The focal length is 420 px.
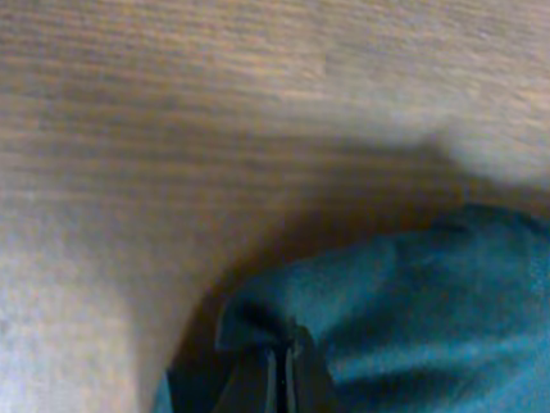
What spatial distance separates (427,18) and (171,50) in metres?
0.096

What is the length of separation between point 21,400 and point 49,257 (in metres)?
0.058

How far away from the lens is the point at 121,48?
133 millimetres

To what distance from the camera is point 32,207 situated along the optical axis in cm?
13.9

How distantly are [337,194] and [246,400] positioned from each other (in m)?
0.112

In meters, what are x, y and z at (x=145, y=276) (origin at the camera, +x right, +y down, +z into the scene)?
(-0.048, 0.026, 0.155)

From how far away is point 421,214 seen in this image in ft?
0.586

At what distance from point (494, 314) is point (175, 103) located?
16.5 cm

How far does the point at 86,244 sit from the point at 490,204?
16.9 cm

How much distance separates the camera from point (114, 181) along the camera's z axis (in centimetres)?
14.3

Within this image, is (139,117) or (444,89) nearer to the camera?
(139,117)

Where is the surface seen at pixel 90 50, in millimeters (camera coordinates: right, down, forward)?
(-58, -49, 131)

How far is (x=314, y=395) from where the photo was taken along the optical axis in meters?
0.063

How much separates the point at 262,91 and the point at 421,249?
0.305 feet

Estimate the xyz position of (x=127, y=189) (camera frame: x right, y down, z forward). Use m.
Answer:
(-0.051, -0.006, 0.145)

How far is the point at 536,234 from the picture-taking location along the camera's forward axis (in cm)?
18.4

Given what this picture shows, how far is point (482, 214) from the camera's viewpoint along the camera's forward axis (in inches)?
7.15

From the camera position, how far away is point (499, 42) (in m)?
0.166

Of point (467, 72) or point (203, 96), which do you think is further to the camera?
point (467, 72)

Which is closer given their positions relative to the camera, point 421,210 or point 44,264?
point 44,264

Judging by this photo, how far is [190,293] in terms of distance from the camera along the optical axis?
0.161 meters
